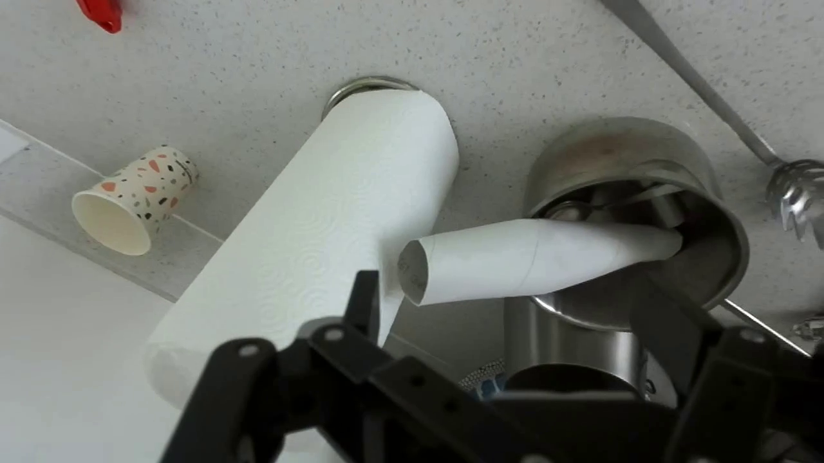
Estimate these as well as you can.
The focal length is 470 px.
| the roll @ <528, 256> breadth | 0.055 m |
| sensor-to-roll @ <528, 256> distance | 0.333 m |
